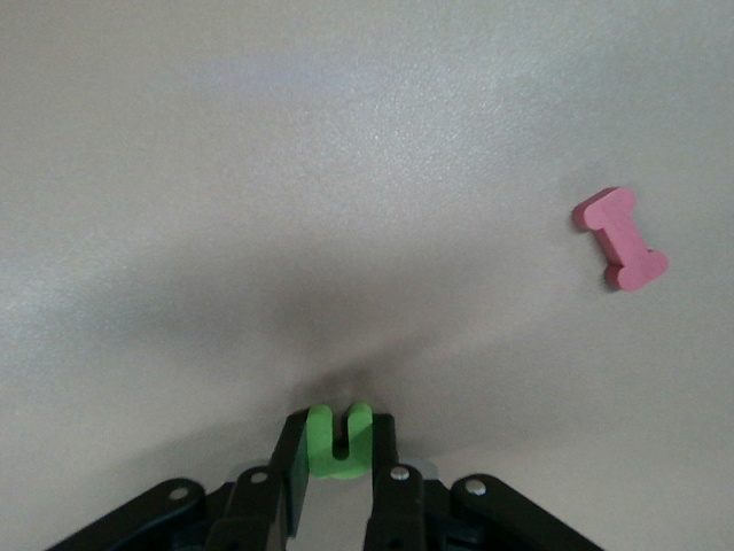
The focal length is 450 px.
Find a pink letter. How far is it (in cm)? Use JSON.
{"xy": [618, 238], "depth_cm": 13.9}
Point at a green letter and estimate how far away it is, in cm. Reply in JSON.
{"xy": [340, 468], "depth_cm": 14.7}
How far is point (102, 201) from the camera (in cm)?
14.3
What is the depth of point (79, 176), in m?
0.142
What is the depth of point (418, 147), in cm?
14.2
